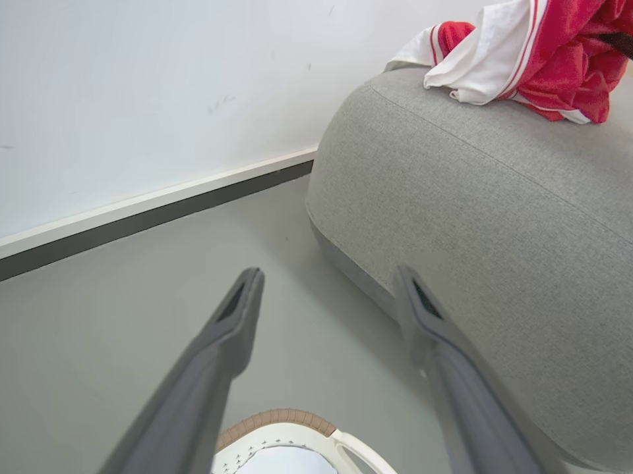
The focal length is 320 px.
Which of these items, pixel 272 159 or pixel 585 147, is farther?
pixel 272 159

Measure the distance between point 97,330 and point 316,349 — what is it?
1.030 feet

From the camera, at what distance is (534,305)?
312 millimetres

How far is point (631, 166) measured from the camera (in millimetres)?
314

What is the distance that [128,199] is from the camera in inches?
21.24

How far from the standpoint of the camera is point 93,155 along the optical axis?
46.2 centimetres

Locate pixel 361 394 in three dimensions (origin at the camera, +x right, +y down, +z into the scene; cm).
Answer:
(6.6, 22.9, 45.4)

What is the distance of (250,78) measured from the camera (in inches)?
22.13

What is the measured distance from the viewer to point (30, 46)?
0.349 meters

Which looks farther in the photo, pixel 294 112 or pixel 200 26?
pixel 294 112

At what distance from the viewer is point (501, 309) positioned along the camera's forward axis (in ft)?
1.109

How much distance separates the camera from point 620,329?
10.62 inches

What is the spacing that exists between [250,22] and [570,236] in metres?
0.518

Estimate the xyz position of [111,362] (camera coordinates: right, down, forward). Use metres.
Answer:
(-0.271, 0.167, 0.417)

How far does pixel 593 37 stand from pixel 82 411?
28.16 inches

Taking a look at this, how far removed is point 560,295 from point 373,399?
11.09 inches

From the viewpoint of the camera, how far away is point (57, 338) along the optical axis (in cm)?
42.5

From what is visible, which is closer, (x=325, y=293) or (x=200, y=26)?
(x=200, y=26)

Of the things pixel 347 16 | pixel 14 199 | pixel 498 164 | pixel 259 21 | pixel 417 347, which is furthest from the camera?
pixel 347 16

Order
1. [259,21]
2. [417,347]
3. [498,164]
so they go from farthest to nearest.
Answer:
[259,21], [498,164], [417,347]

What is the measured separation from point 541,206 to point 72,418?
0.565 m

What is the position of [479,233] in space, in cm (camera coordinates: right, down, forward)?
(17.2, -0.4, 33.2)

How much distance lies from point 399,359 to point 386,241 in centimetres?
21.2
